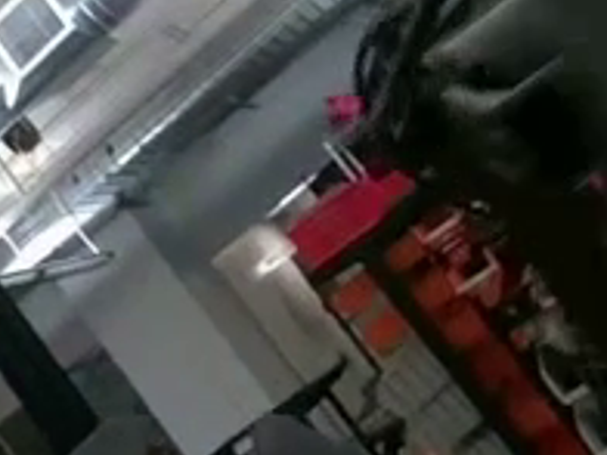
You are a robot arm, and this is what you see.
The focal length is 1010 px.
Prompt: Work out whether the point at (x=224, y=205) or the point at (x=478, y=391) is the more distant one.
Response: My answer is the point at (x=224, y=205).

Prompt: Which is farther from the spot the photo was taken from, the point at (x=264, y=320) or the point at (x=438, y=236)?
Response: The point at (x=264, y=320) is deeper.

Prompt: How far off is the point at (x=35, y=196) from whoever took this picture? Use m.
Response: Somewhere near 5.00 metres.

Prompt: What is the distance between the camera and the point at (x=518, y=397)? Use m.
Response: About 2.69 metres.

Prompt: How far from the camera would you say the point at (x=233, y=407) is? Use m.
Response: Approximately 5.22 metres.

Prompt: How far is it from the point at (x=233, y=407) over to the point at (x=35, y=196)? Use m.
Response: The distance is about 1.50 metres.

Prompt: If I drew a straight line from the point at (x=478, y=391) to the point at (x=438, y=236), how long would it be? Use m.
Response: Somewhere around 0.42 metres.

